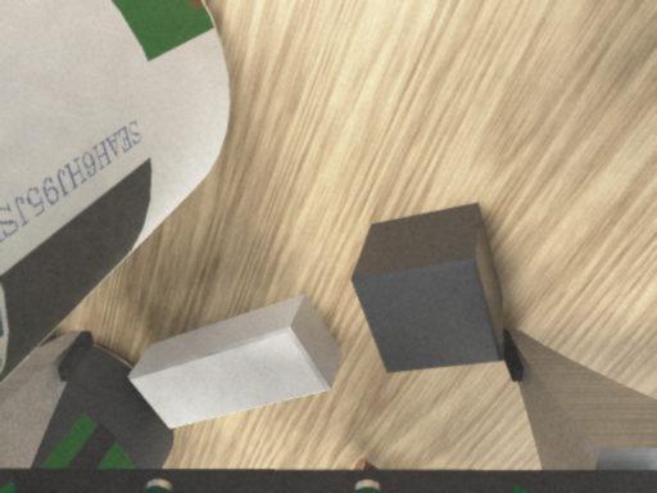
farther from camera: the block at x=239, y=363 or the spot at x=574, y=207? Use a full sentence. -> Between the block at x=239, y=363 and the spot at x=574, y=207, the one lying at greater depth is the block at x=239, y=363.
If I drew a straight line from the spot at x=366, y=457 to the block at x=239, y=363, how long would it be, in millimeters? Use a full sentence. -> The segment joining the spot at x=366, y=457 and the block at x=239, y=363 has a length of 61 mm.
At what distance from the camera does the spot at x=227, y=271 appear, in millimeters? Use a full sentence. -> Seen from the camera, the spot at x=227, y=271 lies at a depth of 167 mm.
From the camera's point of view, is the spot at x=239, y=190 more than 300 mm away? Answer yes or no. -> No.
